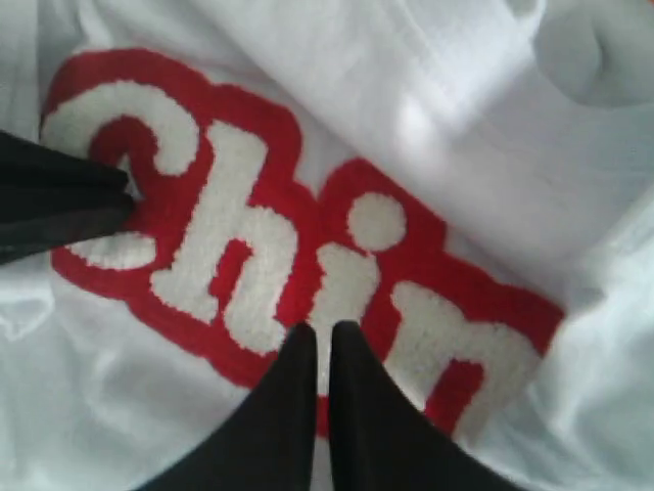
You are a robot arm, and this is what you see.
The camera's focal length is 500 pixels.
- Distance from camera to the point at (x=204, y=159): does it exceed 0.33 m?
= No.
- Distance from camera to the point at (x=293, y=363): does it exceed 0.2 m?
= No.
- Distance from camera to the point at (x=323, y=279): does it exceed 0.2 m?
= No.
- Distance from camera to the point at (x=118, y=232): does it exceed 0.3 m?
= No.
